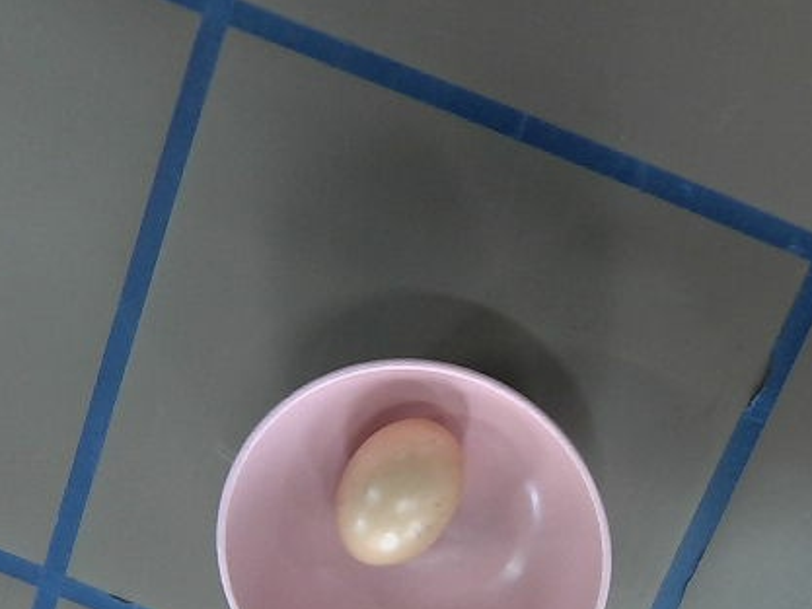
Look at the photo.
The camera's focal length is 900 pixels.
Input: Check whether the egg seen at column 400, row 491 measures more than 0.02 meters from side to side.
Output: yes
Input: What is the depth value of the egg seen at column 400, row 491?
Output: around 0.32 meters
